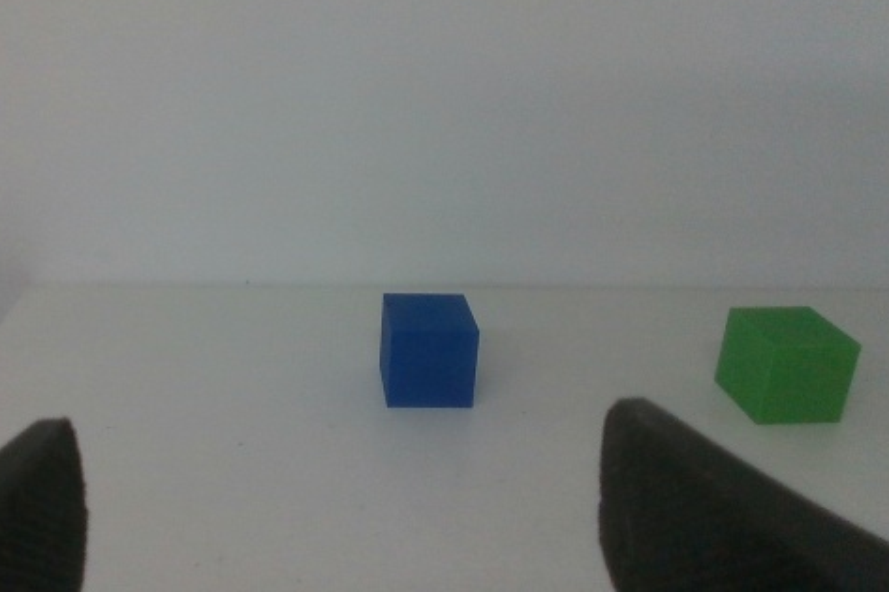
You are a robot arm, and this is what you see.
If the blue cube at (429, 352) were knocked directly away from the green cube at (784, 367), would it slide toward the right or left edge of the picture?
left
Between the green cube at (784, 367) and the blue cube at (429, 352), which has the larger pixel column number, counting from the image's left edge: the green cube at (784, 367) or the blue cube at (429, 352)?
the green cube
